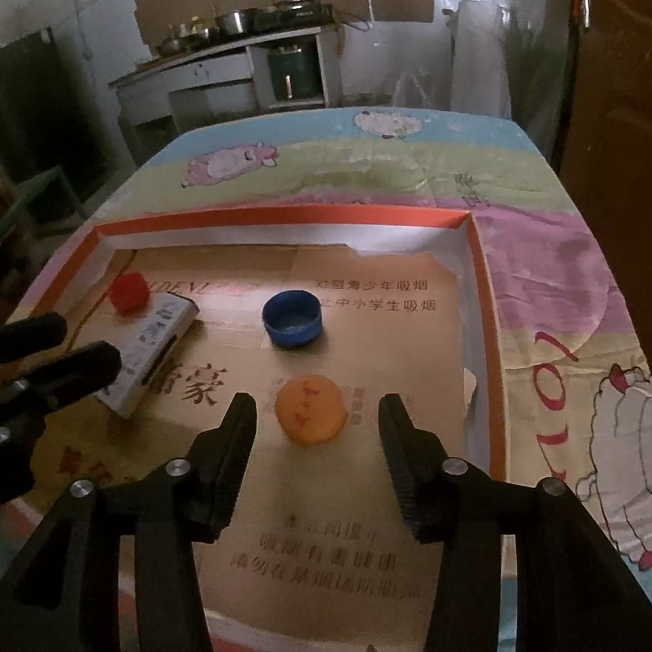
1. If the red cap at 128,291 were exchanged with the blue cap at 291,315, would the red cap at 128,291 have to travel rightward in the camera's view?
Yes
2. If a strip of tape covers one side edge of the picture far enough to hide the red cap at 128,291 but not the blue cap at 291,315, which edge is it on: left or right?
Left
